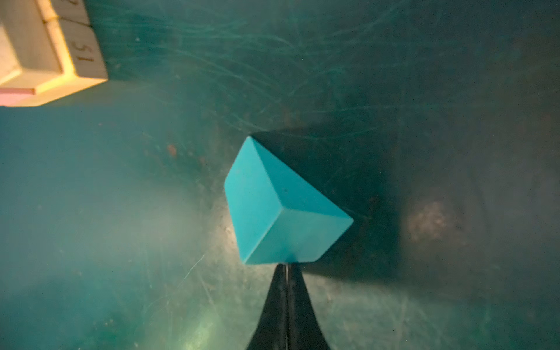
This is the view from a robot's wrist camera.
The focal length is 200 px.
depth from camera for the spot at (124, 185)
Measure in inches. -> ~5.0 inches.
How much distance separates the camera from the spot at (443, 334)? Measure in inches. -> ~3.4 inches.
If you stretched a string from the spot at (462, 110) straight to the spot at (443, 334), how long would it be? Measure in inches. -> ~3.5 inches.
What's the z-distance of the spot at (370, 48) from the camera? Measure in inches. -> ~2.6 inches.
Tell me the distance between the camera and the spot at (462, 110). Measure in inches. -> ~2.5 inches.
